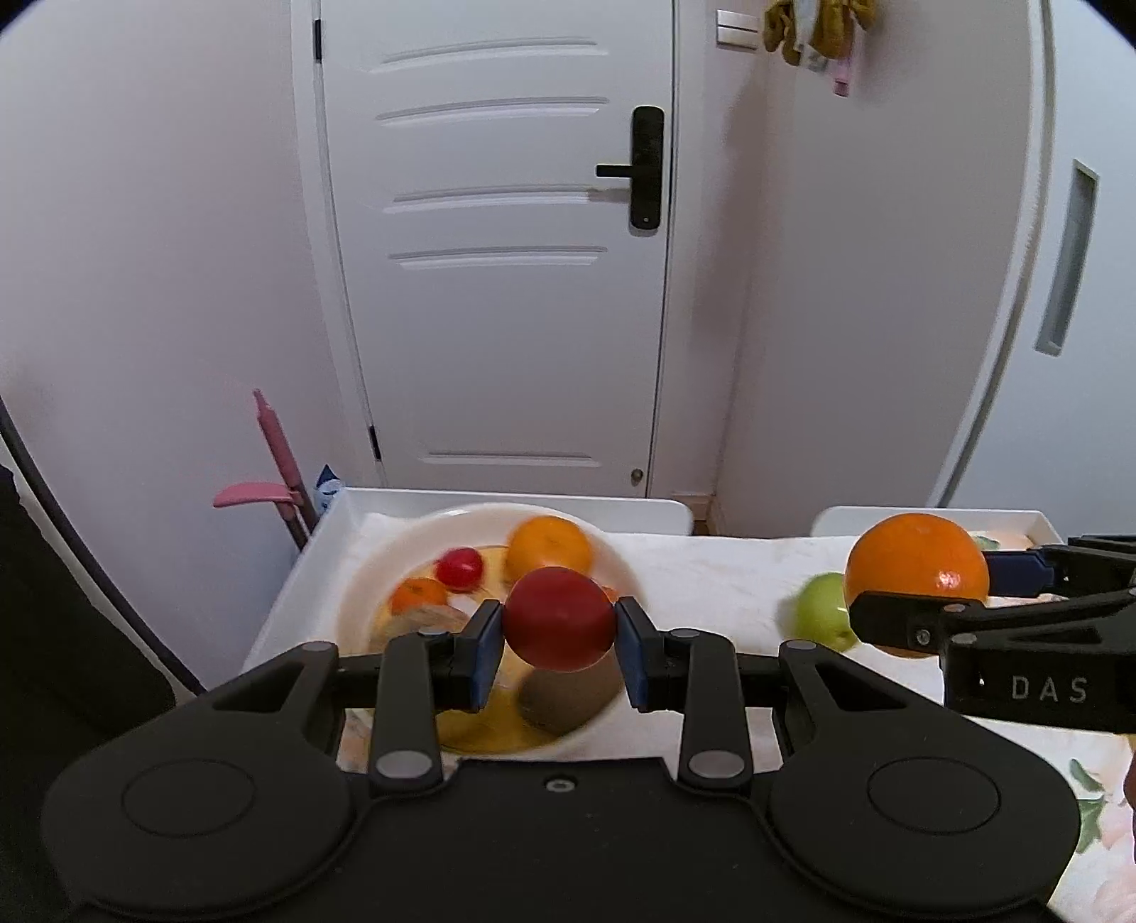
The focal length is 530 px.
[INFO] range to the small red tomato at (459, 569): 34.4 cm.
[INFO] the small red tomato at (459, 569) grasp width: 3.3 cm.
